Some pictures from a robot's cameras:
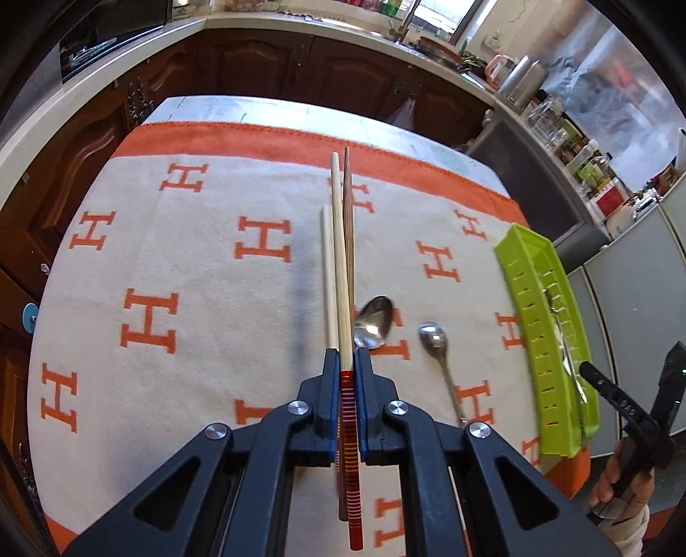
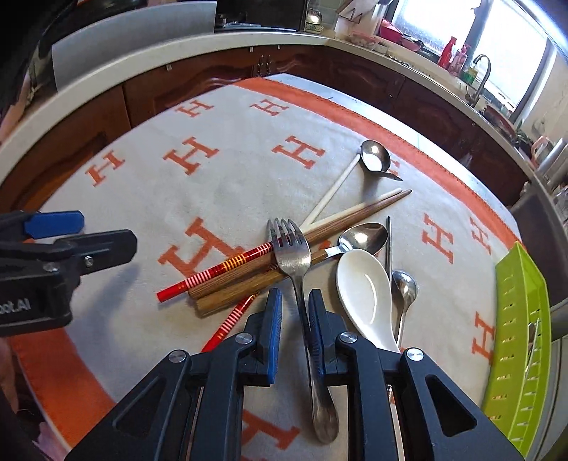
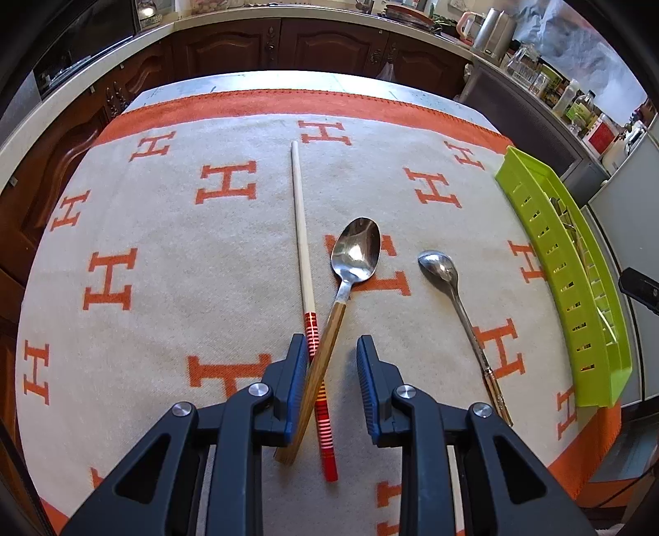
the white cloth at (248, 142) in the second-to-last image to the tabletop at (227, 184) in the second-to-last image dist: 2.3 in
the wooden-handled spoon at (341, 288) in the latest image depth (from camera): 5.5 in
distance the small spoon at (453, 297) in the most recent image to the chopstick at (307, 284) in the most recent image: 3.8 in
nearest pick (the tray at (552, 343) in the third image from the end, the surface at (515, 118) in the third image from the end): The tray at (552, 343) in the third image from the end
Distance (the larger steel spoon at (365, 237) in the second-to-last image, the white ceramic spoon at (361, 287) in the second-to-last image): 1.5 in
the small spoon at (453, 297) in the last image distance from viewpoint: 6.0 in
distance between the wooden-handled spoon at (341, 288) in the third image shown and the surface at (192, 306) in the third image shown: 3.3 in
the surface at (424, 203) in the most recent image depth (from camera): 7.5 in
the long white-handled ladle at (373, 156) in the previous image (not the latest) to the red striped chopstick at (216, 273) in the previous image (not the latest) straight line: 7.3 in
